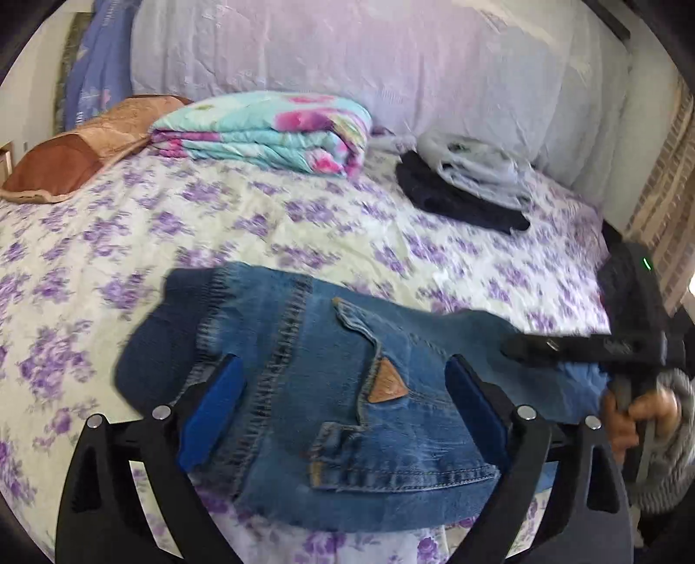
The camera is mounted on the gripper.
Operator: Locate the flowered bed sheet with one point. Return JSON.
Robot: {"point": [261, 217]}
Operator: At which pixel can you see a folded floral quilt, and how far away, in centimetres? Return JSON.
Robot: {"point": [269, 130], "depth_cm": 41}
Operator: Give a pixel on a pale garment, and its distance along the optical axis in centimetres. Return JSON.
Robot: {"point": [474, 169], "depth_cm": 42}
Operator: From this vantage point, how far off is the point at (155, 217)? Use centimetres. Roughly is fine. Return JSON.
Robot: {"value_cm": 24}
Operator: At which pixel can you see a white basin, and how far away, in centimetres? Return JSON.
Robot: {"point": null, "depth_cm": null}
